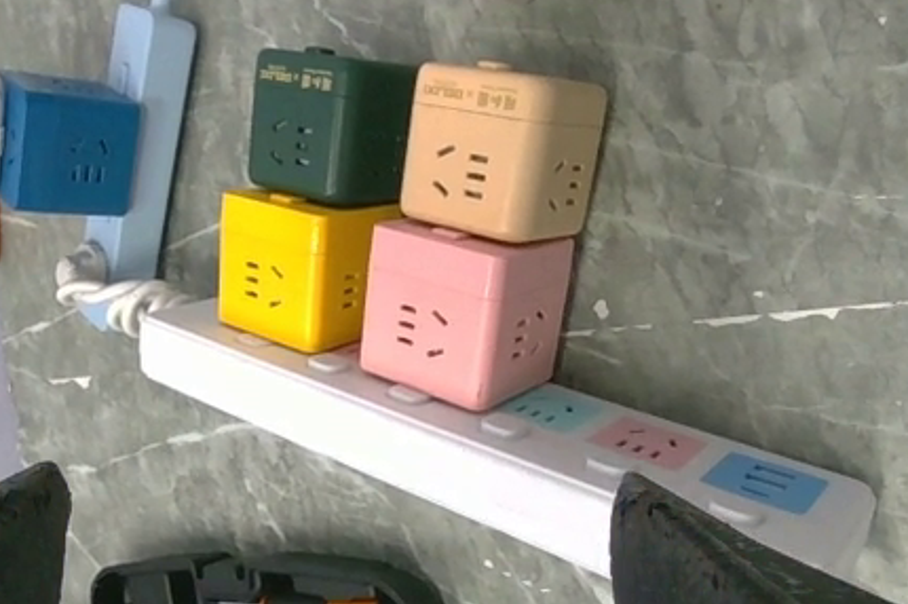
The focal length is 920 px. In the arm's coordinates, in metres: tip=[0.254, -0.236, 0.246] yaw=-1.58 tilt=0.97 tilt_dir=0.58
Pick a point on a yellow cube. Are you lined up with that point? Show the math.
Yellow cube: pixel (294, 239)
Spot straight below the gripper: (763, 369)
Offset right in the picture ~ -0.167 m
Offset up in the picture ~ 0.045 m
Picture right, in the arm's axes = (cos(yaw), sin(yaw)) = (cos(-1.58), sin(-1.58)) = (-0.009, -1.000)
Picture up, in the arm's axes = (-sin(yaw), cos(yaw)) = (1.000, -0.009)
Move = offset right * picture right + offset up * picture up = -0.167 * (-0.009, -1.000) + 0.045 * (1.000, -0.009) = (0.047, 0.167) m
Target = tip + move = (0.254, -0.236) + (0.047, 0.167) = (0.301, -0.069) m
Distance to move = sqrt(0.047**2 + 0.167**2) = 0.173 m
Lined up (within 0.02 m)? 0.173 >= 0.02, so no
